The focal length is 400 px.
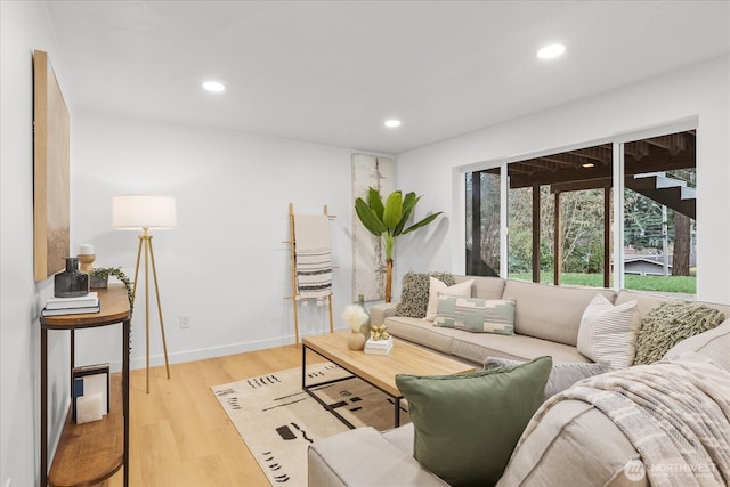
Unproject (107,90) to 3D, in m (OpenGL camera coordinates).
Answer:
(-1.97, 1.17, -3.07)

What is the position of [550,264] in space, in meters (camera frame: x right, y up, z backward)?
(1.83, -0.20, -3.95)

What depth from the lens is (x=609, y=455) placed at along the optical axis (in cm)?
71

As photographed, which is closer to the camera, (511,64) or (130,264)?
(511,64)

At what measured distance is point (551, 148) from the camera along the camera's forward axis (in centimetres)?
365

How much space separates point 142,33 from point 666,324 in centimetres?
333

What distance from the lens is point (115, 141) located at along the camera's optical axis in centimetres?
364

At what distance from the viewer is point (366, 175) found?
5.17 metres

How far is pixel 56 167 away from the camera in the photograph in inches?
83.1

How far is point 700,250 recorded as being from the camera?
8.94ft

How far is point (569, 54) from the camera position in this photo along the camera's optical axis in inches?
99.3

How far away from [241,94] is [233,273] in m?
1.89

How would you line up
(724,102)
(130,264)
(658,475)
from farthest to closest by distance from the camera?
(130,264), (724,102), (658,475)

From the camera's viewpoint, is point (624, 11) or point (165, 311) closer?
point (624, 11)

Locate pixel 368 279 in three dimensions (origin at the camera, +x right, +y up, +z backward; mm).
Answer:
(52, -475, -5207)

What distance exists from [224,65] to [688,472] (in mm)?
2919

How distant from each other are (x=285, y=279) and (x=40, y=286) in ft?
8.97

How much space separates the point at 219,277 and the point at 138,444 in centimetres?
196

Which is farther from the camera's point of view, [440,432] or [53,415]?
[53,415]

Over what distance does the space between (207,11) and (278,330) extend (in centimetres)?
330

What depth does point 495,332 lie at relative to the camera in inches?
127

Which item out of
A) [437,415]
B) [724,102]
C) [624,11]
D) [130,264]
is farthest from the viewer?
[130,264]

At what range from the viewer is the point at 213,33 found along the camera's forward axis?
225 centimetres
